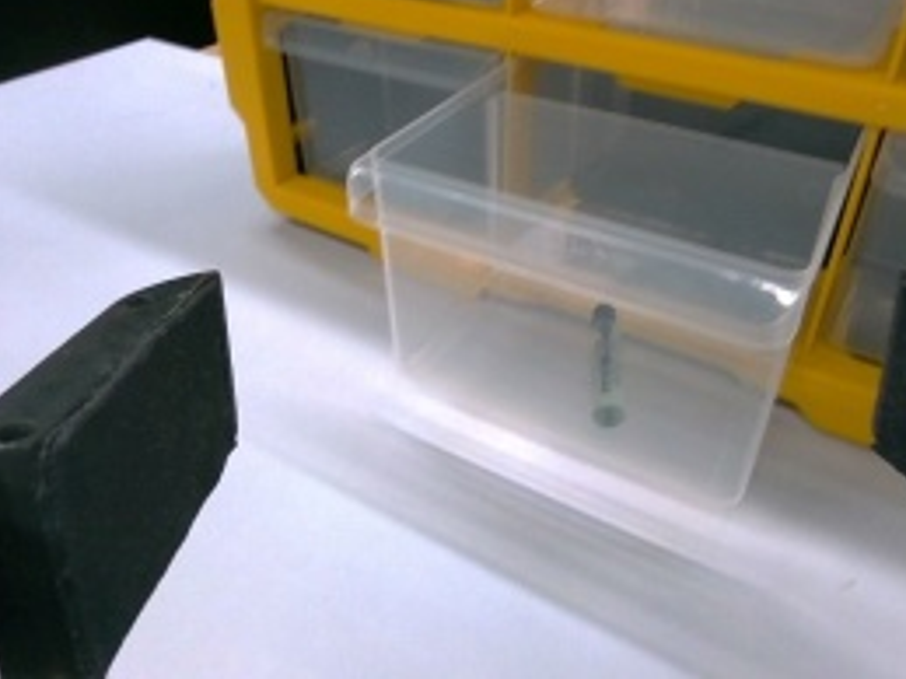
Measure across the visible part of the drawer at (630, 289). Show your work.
Real size: about 11.3 cm
Edge pixels: (350, 196), (788, 342)
Apparent size = sqrt((788 - 350)^2 + (342 - 196)^2) = 462 px
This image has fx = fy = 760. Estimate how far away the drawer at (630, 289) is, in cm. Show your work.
Distance from the camera = focal length * real size / apparent size = 760 * 11.3 / 462 = 18.6 cm
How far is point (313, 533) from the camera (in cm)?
22.5
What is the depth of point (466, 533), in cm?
22.5
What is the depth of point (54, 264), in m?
0.35
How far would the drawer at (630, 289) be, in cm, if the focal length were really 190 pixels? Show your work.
Distance from the camera = focal length * real size / apparent size = 190 * 11.3 / 462 = 4.6 cm
